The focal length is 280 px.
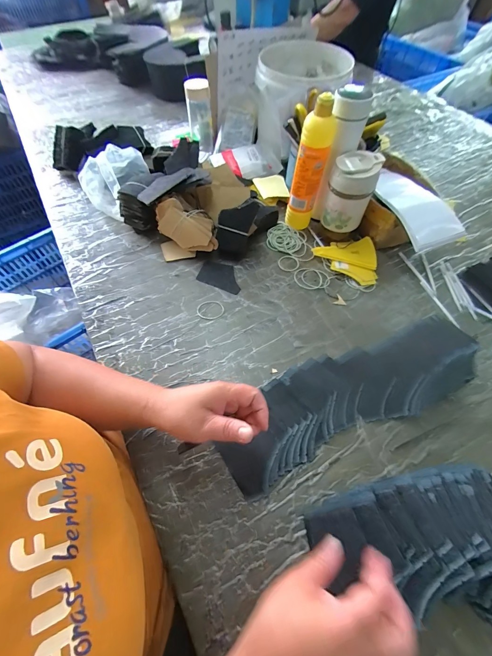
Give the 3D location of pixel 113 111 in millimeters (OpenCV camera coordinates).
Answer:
(-422, -683, 866)

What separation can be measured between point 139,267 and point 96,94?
32.95 inches

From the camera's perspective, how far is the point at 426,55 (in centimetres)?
171.7

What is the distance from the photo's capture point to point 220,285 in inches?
21.32

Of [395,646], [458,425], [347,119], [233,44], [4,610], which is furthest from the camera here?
[233,44]

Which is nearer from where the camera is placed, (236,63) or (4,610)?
(4,610)

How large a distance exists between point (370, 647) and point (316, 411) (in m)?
0.231

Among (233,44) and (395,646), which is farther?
(233,44)

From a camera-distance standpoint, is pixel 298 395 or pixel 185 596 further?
pixel 298 395

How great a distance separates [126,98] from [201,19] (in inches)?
30.40

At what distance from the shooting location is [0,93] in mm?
926

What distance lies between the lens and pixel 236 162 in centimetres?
69.8

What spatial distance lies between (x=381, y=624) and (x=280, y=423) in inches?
8.09

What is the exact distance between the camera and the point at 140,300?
1.682ft

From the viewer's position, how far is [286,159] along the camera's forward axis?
675 millimetres

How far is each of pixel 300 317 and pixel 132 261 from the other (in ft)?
1.172

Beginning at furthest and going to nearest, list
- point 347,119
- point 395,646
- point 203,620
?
point 347,119, point 203,620, point 395,646

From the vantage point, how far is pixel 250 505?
0.354 metres

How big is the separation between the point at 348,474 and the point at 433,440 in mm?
136

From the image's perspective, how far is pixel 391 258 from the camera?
59.5cm

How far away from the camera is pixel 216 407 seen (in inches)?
11.53

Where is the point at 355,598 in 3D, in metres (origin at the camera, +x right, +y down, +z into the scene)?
(0.092, 0.230, 0.241)

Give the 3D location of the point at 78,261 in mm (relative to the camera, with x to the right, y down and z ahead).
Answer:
(-342, -133, 552)
